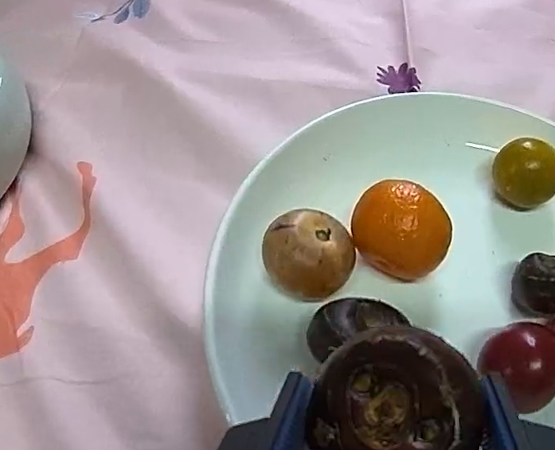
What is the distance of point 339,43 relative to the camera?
0.325m

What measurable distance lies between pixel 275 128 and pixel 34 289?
162mm

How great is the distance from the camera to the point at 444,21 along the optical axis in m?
0.346

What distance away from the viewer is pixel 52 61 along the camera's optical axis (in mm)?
326

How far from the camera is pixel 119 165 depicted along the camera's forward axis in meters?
0.271

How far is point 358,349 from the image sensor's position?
109 millimetres

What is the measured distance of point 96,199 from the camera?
0.849 ft

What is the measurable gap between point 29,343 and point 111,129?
135 mm

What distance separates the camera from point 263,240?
0.215 meters

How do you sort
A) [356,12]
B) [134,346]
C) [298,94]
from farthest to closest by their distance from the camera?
[356,12] > [298,94] > [134,346]

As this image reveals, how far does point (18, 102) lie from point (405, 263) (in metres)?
0.247

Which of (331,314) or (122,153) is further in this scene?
(122,153)

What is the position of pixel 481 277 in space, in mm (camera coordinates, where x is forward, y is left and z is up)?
(229, -101, -26)

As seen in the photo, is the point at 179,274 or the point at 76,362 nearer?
the point at 76,362

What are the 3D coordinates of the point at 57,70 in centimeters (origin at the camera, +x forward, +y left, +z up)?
(32.0, 16.5, 11.2)

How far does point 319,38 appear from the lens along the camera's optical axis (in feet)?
1.077

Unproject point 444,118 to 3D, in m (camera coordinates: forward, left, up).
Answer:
(0.265, -0.094, 0.063)

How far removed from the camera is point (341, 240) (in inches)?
8.31

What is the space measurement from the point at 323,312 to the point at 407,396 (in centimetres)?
9.7

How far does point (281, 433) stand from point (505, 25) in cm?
37.5

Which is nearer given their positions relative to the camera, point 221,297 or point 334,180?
point 221,297

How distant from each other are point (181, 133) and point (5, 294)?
0.134m

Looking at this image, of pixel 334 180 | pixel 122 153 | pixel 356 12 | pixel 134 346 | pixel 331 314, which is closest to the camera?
pixel 331 314
